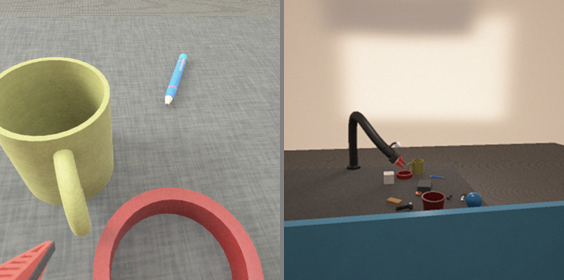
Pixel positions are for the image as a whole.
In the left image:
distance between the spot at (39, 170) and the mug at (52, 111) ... 0.065m
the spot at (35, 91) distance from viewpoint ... 0.170m
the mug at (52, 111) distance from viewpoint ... 0.190m
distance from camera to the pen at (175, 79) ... 0.258m
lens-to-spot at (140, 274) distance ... 0.152m
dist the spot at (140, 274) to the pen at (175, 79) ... 0.184m
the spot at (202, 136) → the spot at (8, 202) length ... 0.164m
